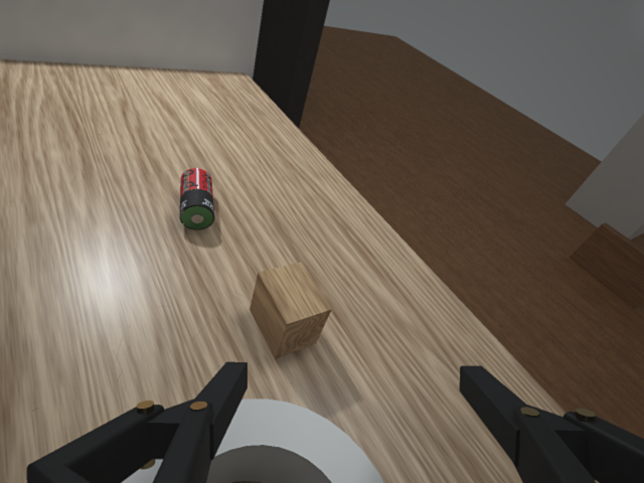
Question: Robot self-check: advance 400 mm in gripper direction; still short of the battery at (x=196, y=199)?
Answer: No.

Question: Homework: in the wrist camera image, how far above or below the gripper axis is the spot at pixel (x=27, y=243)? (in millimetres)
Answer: 44 mm up.

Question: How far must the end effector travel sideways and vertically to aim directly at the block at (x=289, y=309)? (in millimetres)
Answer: 33 mm left / 7 mm up.

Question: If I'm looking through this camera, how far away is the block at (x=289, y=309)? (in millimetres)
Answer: 221 mm.

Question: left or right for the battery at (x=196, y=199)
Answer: Left.

